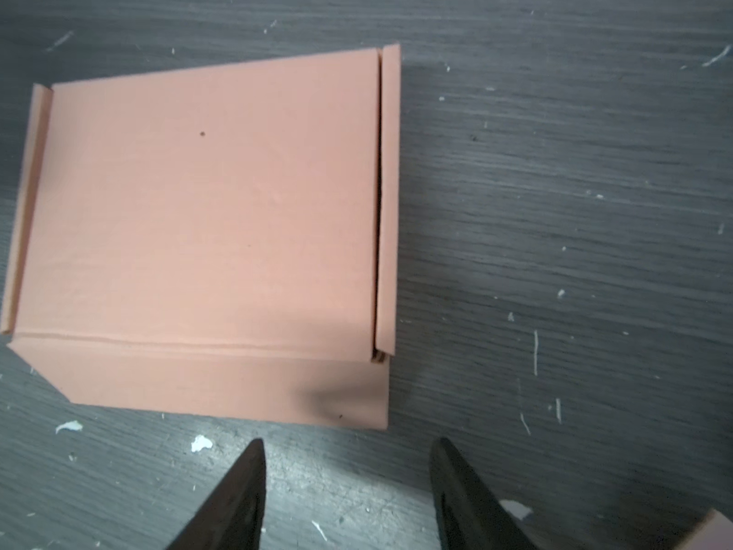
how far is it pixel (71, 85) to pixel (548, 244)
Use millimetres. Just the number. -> 211
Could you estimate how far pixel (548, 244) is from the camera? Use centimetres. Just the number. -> 13.3
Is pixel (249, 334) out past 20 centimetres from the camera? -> No.
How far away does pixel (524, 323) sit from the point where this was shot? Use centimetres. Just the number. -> 13.0
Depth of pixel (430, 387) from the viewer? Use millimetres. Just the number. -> 131
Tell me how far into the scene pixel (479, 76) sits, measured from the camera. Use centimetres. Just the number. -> 14.6
